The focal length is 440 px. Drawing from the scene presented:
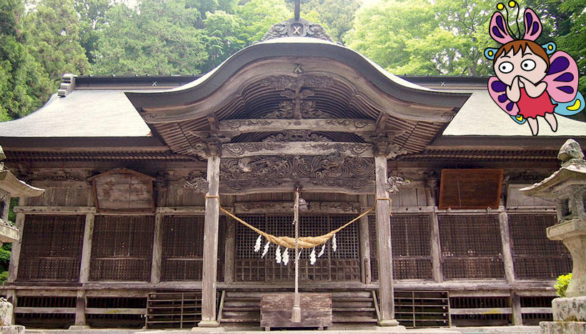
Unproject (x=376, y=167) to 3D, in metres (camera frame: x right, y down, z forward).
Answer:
(1.56, 0.01, 8.23)

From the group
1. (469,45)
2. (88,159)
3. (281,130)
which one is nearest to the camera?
(281,130)

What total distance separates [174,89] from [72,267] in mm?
5342

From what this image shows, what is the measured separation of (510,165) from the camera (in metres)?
10.4

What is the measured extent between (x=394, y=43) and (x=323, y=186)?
17178 millimetres

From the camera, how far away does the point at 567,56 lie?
11836mm

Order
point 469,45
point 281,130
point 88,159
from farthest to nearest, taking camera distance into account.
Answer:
point 469,45 > point 88,159 > point 281,130

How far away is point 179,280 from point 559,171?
25.2 feet

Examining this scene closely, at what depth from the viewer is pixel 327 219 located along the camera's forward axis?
33.1 ft

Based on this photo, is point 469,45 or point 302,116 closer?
point 302,116

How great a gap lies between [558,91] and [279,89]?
25.5ft

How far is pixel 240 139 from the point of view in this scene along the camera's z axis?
9.05 meters

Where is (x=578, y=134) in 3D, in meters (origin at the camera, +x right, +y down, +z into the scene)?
(6.07, -0.68, 9.41)

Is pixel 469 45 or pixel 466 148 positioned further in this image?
pixel 469 45

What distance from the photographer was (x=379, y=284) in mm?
7648

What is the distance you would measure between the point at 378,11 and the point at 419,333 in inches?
911

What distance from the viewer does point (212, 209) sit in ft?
25.8

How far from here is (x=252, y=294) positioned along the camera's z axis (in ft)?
31.2

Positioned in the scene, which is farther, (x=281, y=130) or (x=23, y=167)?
(x=23, y=167)

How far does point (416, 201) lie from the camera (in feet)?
34.1

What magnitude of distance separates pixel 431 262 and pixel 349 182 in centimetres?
308

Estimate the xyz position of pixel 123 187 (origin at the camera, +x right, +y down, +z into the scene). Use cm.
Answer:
(-389, 48, 1016)

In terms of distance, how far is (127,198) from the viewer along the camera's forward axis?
33.5 feet
